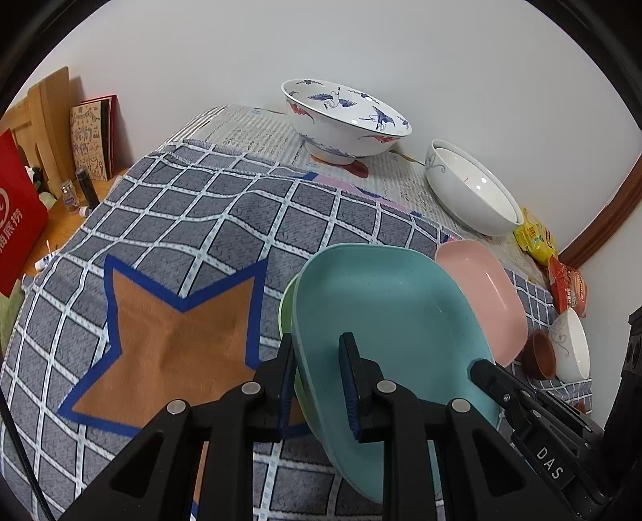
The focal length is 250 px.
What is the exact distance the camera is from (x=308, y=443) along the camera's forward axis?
0.131m

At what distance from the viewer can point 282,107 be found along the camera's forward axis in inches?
13.86

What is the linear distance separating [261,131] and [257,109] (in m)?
0.086

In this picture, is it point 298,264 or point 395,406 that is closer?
point 395,406

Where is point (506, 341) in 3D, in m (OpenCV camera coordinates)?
(0.211, 0.070, 0.208)

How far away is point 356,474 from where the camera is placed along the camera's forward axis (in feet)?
0.285

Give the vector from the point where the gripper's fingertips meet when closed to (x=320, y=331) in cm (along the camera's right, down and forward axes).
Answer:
(0.2, -0.5, 0.8)

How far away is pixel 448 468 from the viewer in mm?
49

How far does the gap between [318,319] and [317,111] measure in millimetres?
207

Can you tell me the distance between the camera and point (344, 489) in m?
0.117

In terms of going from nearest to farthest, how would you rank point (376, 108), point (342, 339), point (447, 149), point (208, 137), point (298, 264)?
point (342, 339) → point (298, 264) → point (208, 137) → point (376, 108) → point (447, 149)

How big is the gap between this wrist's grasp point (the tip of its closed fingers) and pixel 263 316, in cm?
5.3

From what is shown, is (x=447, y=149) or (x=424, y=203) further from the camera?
(x=447, y=149)

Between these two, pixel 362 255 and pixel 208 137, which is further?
pixel 208 137

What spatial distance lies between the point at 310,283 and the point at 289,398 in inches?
2.99

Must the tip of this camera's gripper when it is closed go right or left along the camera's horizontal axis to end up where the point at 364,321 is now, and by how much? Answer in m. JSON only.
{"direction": "right", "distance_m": 0.031}

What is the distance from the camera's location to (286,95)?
8.76 inches

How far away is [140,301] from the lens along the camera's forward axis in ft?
0.420

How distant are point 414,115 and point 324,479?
0.495 metres

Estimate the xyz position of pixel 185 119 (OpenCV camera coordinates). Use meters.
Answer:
(-0.262, -0.321, 0.367)

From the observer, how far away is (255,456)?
0.120 metres

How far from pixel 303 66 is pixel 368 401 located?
446 mm

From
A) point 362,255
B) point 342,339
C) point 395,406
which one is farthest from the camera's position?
point 362,255

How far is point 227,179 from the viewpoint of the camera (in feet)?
0.732

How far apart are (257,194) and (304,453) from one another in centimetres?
20.2

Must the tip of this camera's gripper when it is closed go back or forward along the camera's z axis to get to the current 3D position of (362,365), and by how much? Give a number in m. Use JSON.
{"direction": "back", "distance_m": 0.040}

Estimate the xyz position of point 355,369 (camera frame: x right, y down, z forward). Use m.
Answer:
(0.015, 0.034, 0.088)
